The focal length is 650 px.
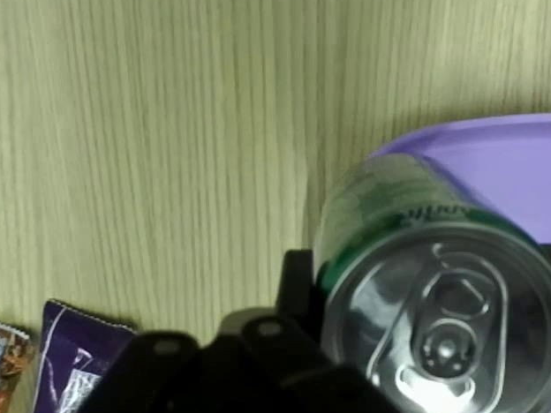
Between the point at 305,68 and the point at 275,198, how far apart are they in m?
0.060

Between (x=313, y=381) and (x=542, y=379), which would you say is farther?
(x=542, y=379)

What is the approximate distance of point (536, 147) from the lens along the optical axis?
0.279m

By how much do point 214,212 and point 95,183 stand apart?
0.055 meters

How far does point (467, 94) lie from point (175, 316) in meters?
0.171

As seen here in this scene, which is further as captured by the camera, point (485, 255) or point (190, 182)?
point (190, 182)

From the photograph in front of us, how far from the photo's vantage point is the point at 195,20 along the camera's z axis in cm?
27.7

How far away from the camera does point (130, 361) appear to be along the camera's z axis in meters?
0.113

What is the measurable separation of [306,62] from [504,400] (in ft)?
0.588

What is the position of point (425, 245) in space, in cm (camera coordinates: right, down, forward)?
(3.1, 0.8, 13.3)

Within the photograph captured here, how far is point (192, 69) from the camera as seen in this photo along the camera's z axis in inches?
11.12

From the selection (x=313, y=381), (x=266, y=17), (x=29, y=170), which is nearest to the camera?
(x=313, y=381)

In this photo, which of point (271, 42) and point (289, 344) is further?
point (271, 42)

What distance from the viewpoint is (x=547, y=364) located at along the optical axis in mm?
134

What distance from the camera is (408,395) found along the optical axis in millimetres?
137

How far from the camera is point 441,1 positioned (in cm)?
26.6

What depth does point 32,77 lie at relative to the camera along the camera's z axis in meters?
0.288

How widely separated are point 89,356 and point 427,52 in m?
0.210

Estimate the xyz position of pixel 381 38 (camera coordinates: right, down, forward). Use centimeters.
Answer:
(4.5, -7.1, 27.2)

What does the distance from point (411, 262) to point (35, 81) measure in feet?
0.705

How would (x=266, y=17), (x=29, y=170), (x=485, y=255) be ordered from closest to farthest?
(x=485, y=255) → (x=266, y=17) → (x=29, y=170)

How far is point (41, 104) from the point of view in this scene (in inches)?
11.49

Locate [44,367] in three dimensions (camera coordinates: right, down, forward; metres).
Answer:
(-0.110, 0.077, 0.313)
